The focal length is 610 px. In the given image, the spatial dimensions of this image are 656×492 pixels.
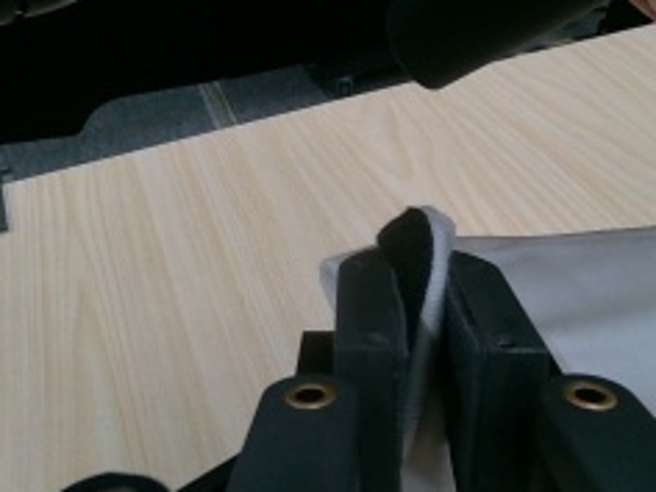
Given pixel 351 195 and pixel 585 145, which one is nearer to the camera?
pixel 351 195

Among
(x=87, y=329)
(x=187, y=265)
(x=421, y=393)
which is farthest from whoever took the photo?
(x=187, y=265)

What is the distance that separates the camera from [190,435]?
22.9cm

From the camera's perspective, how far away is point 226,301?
0.888 feet

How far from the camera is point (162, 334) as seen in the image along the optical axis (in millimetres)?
259

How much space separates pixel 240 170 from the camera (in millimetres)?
330

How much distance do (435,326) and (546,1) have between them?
69 mm

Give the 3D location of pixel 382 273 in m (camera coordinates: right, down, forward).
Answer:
(0.009, 0.005, 0.098)

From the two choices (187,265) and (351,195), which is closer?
(187,265)

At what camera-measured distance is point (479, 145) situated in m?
0.339

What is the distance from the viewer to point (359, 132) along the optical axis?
0.349 meters

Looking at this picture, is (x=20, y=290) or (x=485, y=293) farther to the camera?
(x=20, y=290)

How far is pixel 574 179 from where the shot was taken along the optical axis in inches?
12.55

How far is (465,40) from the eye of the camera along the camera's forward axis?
12.8 cm

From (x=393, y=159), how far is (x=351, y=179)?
0.028 metres

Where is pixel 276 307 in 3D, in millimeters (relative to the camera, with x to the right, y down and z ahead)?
(-22, 27, 267)

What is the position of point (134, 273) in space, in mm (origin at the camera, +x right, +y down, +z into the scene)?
(-89, 13, 283)

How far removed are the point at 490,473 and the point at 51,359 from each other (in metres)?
0.222

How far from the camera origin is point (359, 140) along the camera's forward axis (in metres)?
0.344

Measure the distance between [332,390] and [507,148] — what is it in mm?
292

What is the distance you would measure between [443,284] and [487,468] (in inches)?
1.13

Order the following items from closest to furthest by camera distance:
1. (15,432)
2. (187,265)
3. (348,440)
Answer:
1. (348,440)
2. (15,432)
3. (187,265)

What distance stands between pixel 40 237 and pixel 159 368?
103mm
